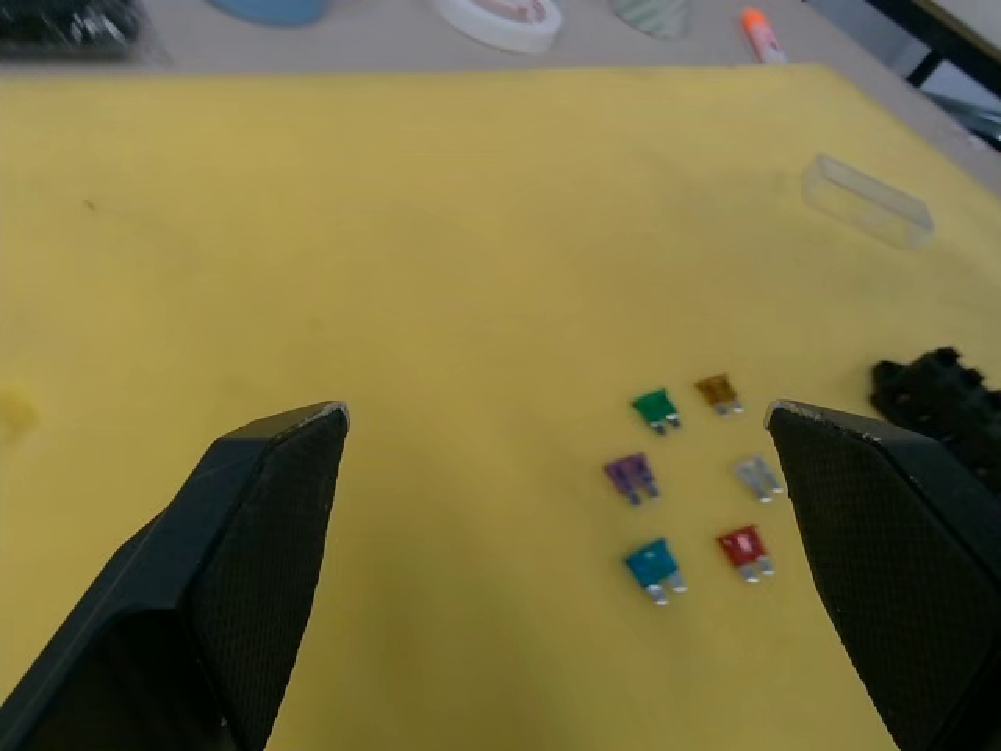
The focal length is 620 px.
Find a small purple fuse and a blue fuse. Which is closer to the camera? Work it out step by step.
Small purple fuse: at (631, 476), depth ~ 23.6 cm
Blue fuse: at (651, 564), depth ~ 21.2 cm
Depths: 21.2 < 23.6
Closer to the camera: blue fuse
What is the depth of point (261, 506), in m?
0.069
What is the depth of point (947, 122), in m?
0.629
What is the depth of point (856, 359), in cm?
32.6
